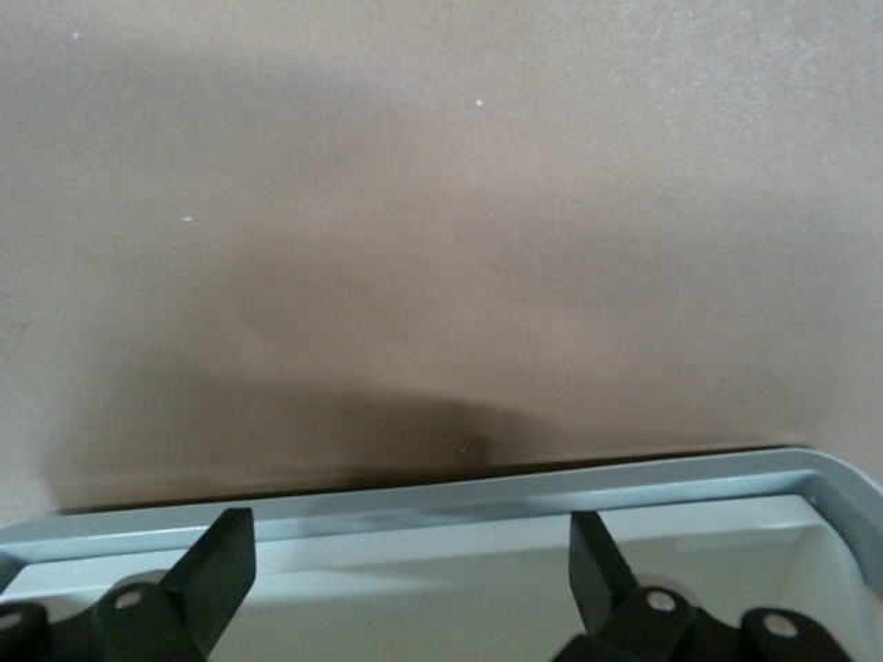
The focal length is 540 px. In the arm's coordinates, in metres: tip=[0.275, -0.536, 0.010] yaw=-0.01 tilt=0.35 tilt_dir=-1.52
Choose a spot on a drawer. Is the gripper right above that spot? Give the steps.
Drawer: at (455, 501)
Where the gripper would land: (413, 515)
Gap right in the picture ≈ 0.014 m
Gap up in the picture ≈ 0.004 m
Picture right, in the arm's axes = (cos(yaw), sin(yaw)) = (cos(-0.01), sin(-0.01)) = (1.000, -0.010)
Picture up, in the arm's axes = (-sin(yaw), cos(yaw)) = (0.010, 1.000)
Move = gap right · picture right + gap up · picture up = 0.014 · (1.000, -0.010) + 0.004 · (0.010, 1.000) = (0.014, 0.004) m
Goal = tip + move = (0.275, -0.536) + (0.014, 0.004) = (0.289, -0.532) m
Length of the move = √(0.014² + 0.004²) = 0.015 m
Lined up (within 0.02 m)? 0.015 < 0.02, so yes
